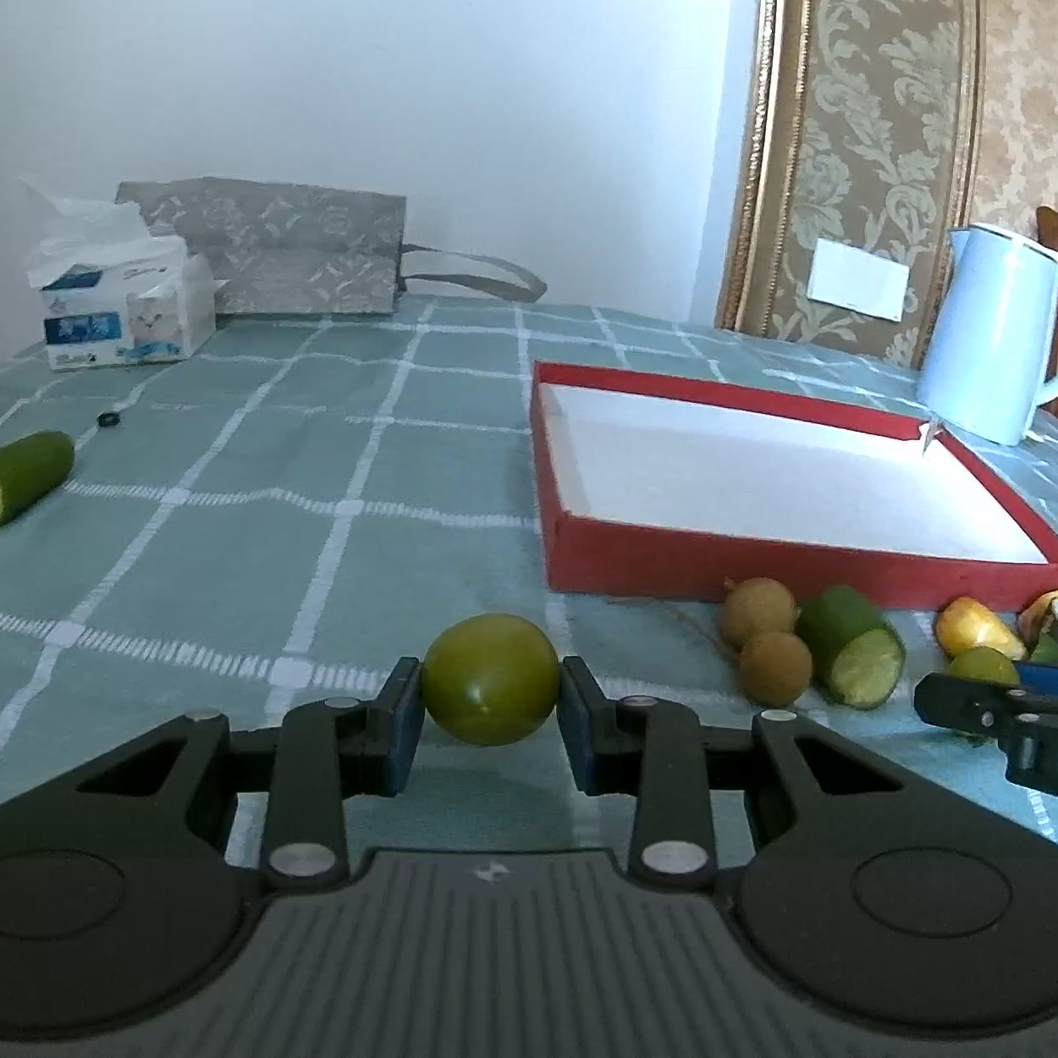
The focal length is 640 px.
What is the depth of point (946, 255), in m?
0.716
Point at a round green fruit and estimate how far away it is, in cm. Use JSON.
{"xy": [491, 680], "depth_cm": 13.3}
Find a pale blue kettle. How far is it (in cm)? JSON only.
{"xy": [1005, 338], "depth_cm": 49.1}
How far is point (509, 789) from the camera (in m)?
0.163
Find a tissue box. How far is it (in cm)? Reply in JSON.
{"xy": [124, 314], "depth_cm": 40.6}
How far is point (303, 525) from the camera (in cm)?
26.8
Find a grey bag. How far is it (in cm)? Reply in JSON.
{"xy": [294, 245], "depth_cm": 52.4}
